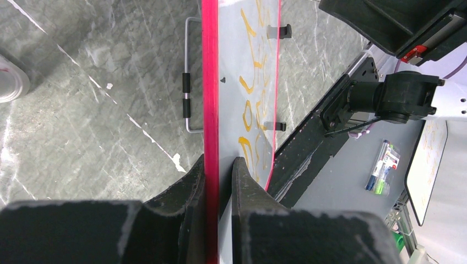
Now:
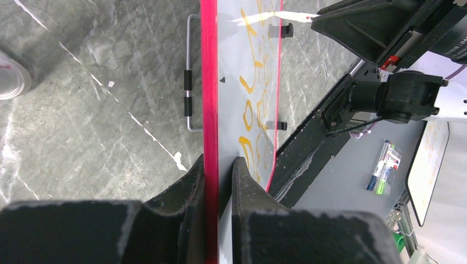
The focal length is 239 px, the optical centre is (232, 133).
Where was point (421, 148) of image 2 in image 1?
[419, 147]
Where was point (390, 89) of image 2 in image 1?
[387, 90]
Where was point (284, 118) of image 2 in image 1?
[283, 119]
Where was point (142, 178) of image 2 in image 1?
[141, 180]
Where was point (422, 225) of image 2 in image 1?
[421, 225]
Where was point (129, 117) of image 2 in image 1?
[127, 119]
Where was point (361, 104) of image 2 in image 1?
[359, 105]
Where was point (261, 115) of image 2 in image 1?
[260, 115]
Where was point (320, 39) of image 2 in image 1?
[318, 40]
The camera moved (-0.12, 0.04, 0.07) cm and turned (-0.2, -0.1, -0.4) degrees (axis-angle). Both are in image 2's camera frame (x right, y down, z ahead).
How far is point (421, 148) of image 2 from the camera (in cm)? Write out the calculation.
Match in image 1: (419, 147)
Lens distortion: small
Corrected for the turn = (419, 147) rotated by (0.2, 0.1, 0.4) degrees = (420, 147)
Parallax in x = 420 - 421 = -1 px, too small to triangulate
Estimated depth ~ 70.6 cm
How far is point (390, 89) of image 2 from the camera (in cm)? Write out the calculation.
Match in image 1: (387, 90)
Lens distortion: small
Corrected for the turn = (387, 90) rotated by (0.2, 0.1, 0.4) degrees = (388, 90)
Parallax in x = 388 - 390 = -2 px, too small to triangulate
Estimated depth ~ 41.1 cm
